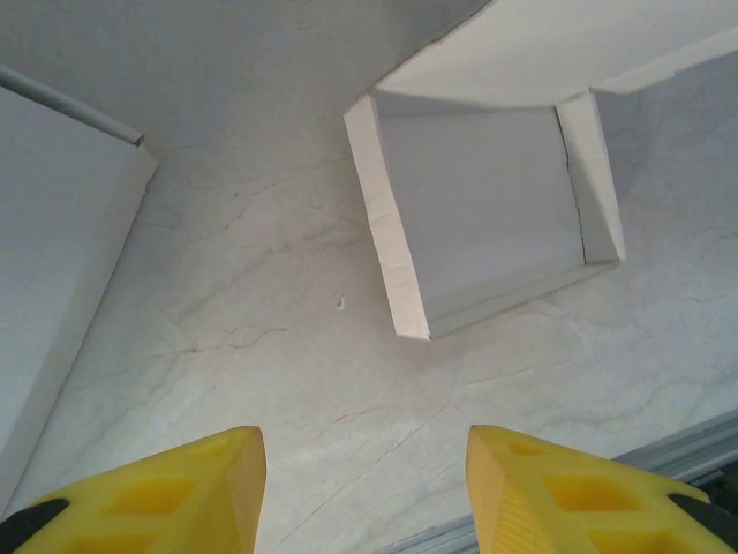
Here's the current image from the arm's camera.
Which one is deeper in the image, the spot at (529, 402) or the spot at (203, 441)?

spot at (529, 402)

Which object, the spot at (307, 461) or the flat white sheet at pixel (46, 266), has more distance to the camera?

spot at (307, 461)

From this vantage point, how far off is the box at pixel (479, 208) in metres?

0.304

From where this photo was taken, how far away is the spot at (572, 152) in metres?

0.356

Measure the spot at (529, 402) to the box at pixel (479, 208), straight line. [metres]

0.154

